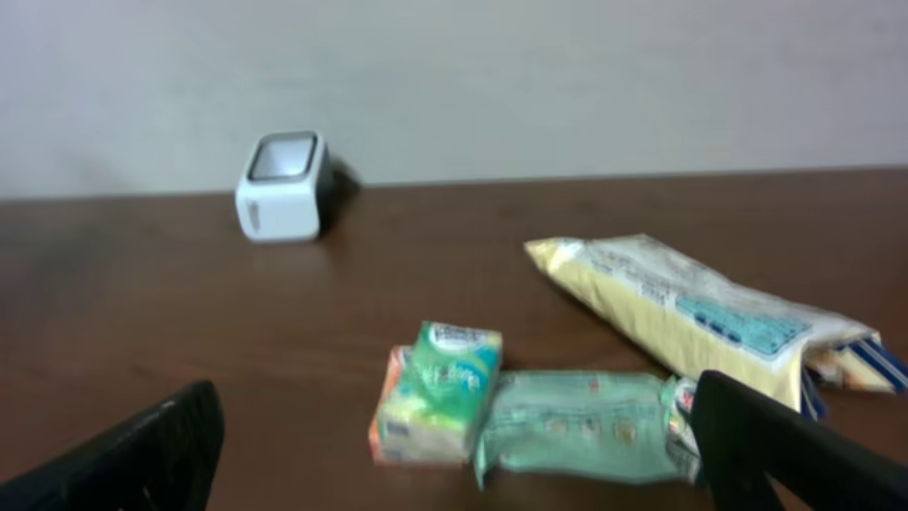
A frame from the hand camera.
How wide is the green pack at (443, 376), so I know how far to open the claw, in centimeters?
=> 4.9
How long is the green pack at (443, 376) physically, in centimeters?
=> 7.4
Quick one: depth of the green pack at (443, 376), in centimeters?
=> 25.4
